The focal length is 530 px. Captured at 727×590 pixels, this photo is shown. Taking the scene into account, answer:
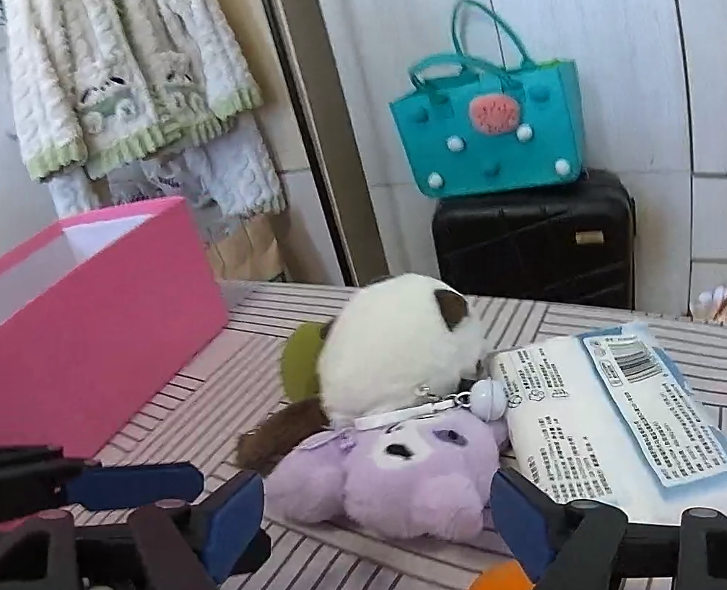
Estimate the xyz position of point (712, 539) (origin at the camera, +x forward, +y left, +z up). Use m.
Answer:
(0.067, -0.057, -0.038)

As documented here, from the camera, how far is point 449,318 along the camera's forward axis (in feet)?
0.805

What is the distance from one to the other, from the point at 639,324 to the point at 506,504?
206 millimetres

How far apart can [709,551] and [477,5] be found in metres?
1.044

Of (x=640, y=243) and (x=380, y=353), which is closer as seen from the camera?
(x=380, y=353)

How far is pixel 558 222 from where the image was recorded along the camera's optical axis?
2.783 feet

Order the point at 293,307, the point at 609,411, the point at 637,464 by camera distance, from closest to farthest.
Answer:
the point at 637,464, the point at 609,411, the point at 293,307

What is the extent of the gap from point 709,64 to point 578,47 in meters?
0.254

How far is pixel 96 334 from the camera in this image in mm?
315

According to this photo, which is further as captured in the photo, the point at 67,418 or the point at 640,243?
the point at 640,243

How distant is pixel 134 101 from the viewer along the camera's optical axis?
1.025 m

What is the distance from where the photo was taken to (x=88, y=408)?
30.8cm

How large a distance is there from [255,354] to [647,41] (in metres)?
0.906

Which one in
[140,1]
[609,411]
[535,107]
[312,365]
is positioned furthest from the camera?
[140,1]

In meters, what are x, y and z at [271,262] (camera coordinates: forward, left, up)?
(1.371, 0.236, 0.084)

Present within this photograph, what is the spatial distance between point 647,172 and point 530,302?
785 millimetres

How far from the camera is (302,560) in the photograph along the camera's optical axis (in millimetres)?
211

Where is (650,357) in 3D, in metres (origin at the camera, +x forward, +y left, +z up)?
(0.244, -0.145, -0.028)

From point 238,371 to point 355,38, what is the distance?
0.907m

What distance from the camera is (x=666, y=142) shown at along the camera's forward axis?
0.897 metres

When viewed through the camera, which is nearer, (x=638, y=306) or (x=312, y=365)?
(x=312, y=365)

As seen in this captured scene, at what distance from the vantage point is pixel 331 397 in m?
0.250

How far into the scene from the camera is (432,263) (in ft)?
4.098
